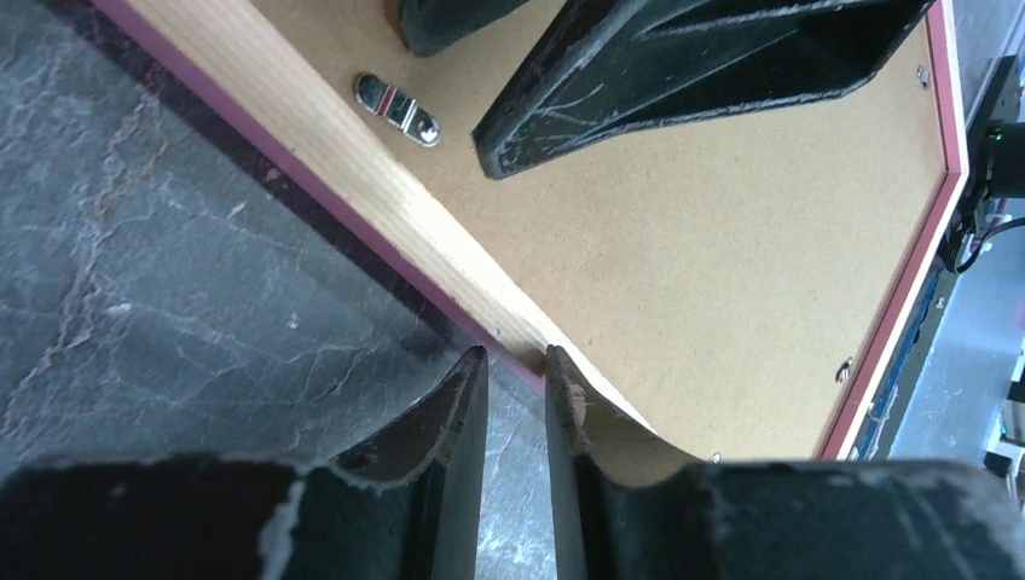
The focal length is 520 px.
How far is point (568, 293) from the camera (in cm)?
17.0
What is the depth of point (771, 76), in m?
0.105
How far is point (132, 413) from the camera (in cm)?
10.8
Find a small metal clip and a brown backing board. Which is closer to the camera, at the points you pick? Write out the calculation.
Small metal clip: pixel (382, 97), depth ~ 12.0 cm
Brown backing board: pixel (702, 242), depth ~ 21.0 cm
Depths: 12.0 < 21.0
Closer to the camera: small metal clip
